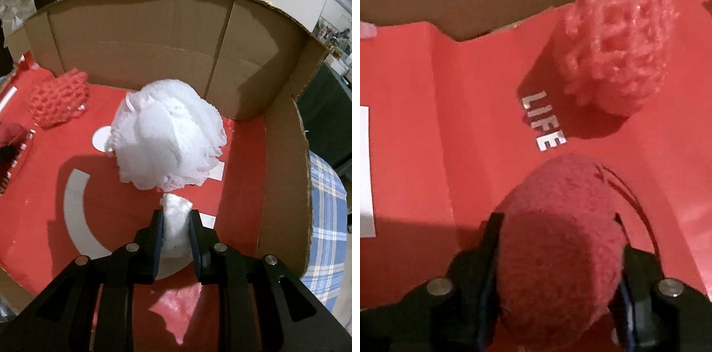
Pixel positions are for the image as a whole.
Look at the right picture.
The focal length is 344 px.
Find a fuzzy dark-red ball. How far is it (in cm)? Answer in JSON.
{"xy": [559, 252], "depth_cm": 7.8}
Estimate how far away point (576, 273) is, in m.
0.074
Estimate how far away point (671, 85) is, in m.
0.161
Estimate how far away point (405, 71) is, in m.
0.152
